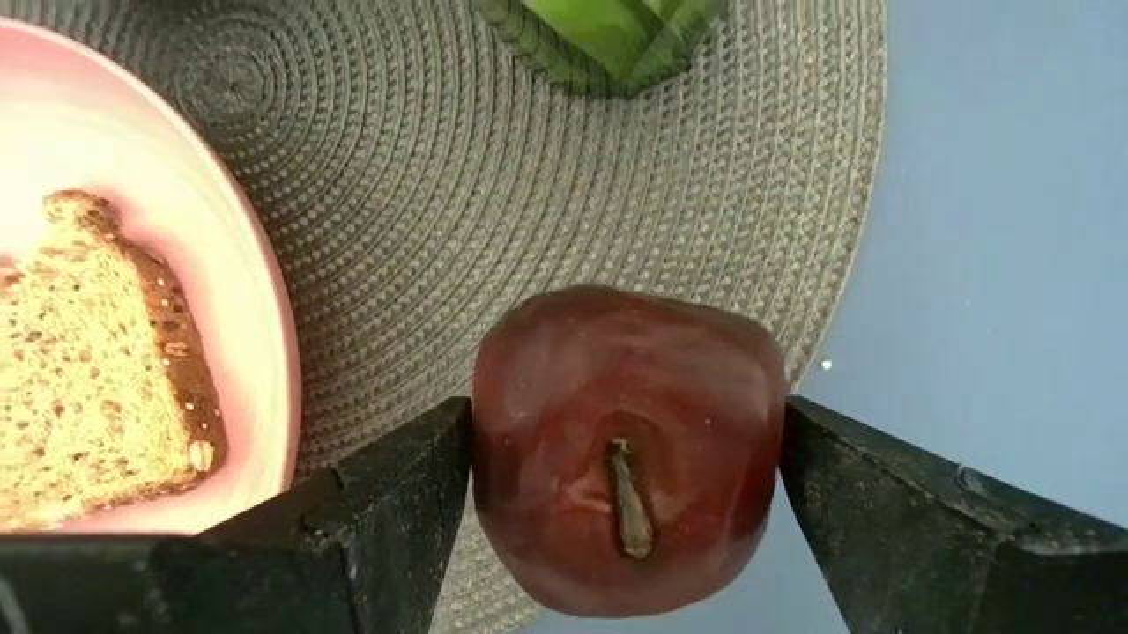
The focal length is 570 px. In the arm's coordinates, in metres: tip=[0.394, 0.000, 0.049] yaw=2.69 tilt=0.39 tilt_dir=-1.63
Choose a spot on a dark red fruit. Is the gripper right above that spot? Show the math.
Dark red fruit: at (628, 460)
Going straight down, the gripper lands at: (620, 416)
Error right in the image ~ 0.003 m
Error up in the image ~ -0.003 m
Image right, in the arm's axes = (cos(yaw), sin(yaw)) = (cos(2.69), sin(2.69)) = (-0.900, 0.436)
Image up, in the arm's axes = (-sin(yaw), cos(yaw)) = (-0.436, -0.900)
Move = error right * image right + error up * image up = 0.003 * (-0.900, 0.436) + (-0.003) * (-0.436, -0.900) = (-0.001, 0.004) m
Target = tip + move = (0.394, 0.000) + (-0.001, 0.004) = (0.393, 0.004) m
Length of the move = sqrt((-0.001)**2 + 0.004**2) = 0.004 m
Lined up (within 0.02 m)? 0.004 < 0.02, so yes
